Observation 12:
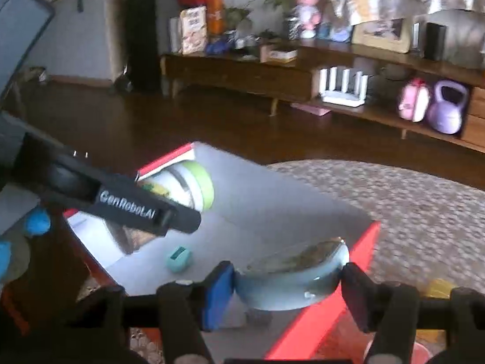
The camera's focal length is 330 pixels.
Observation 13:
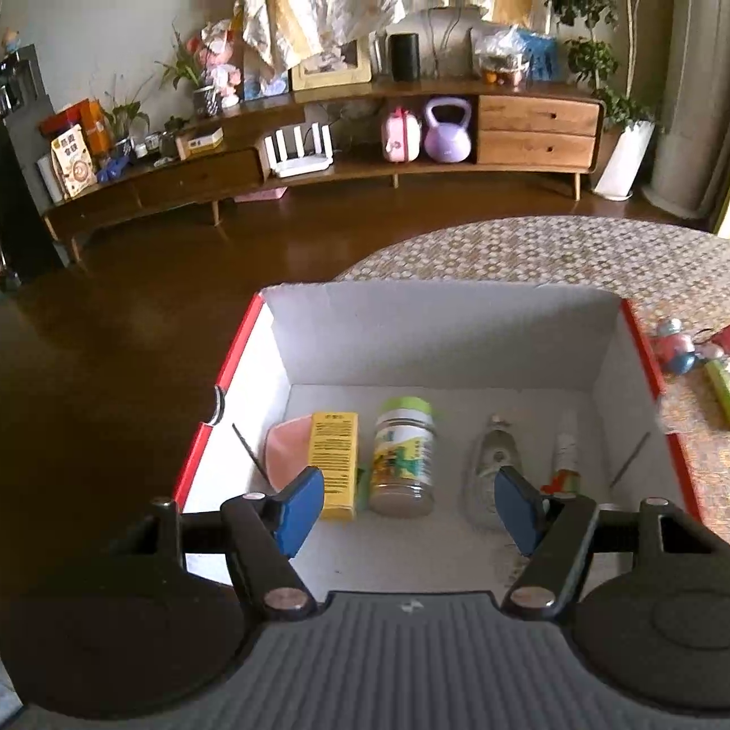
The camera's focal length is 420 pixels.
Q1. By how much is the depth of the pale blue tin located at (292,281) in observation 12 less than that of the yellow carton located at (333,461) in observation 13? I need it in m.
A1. 0.142

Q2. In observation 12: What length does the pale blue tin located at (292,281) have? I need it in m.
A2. 0.046

